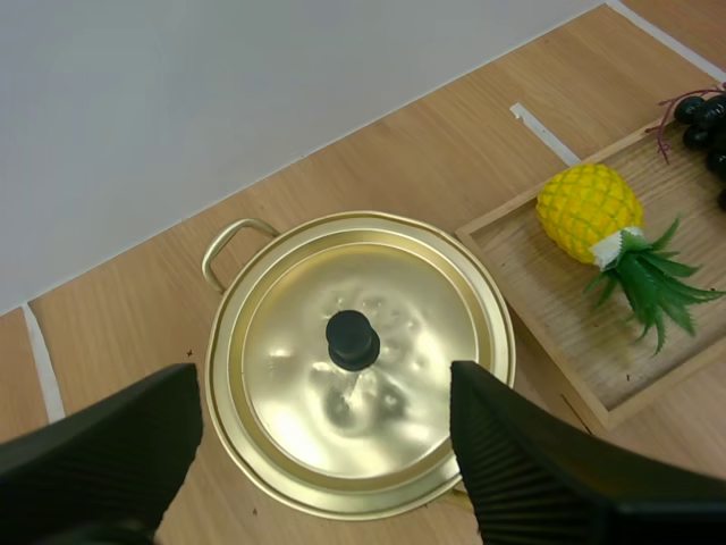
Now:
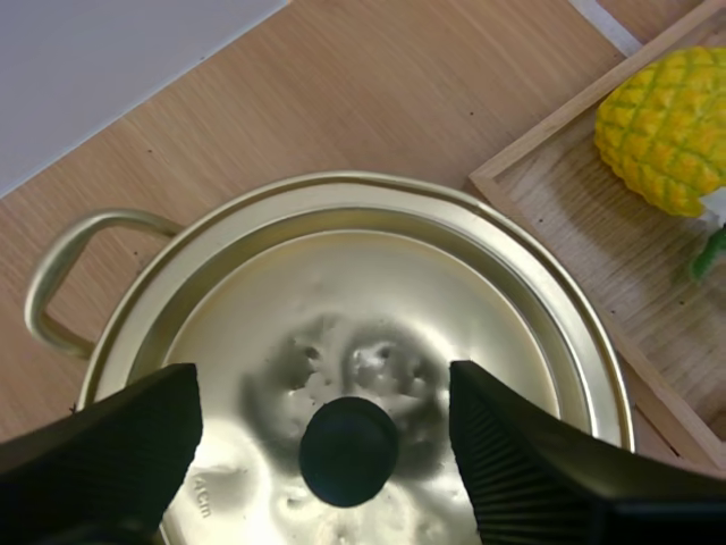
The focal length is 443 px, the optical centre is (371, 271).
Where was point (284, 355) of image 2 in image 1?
[325, 301]
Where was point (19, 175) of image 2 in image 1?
[185, 214]
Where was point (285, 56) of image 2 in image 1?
[352, 158]
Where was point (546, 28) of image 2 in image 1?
[521, 151]
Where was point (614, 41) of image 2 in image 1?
[566, 161]
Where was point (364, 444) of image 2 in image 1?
[358, 327]
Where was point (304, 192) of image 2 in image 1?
[348, 220]
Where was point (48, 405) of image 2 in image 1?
[175, 349]
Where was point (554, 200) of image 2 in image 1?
[512, 253]
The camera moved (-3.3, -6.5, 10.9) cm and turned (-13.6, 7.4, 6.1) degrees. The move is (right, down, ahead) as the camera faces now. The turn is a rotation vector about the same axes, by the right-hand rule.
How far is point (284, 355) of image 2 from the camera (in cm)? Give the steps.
In image 1: (325, 301)
Lens distortion: small
With the camera's turn undone = (325, 301) rotated by (13.6, -7.4, -6.1) degrees = (263, 203)
Shift in y = 203 − 355 = -152 px
Pixels from centre = 203 − 271 = -68 px
Depth = (focal length × move down − pixels from centre × move ahead) / shift = (443 × (-6.5) − (-68) × 10.9) / (-152) = (-2879.5 − (-741.2)) / (-152) = -2138.3 / (-152) = 14.1 cm
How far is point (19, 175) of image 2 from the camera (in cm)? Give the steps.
In image 1: (185, 214)
Lens distortion: small
With the camera's turn undone = (185, 214) rotated by (13.6, -7.4, -6.1) degrees = (88, 120)
Shift in x = 88 − 19 = 69 px
Pixels from centre = 88 − 371 = -283 px
Depth = (focal length × move right − pixels from centre × move ahead) / shift = (443 × (-3.3) − (-283) × 10.9) / 69 = (-1461.9 − (-3084.7)) / 69 = 1622.8 / 69 = 23.5 cm
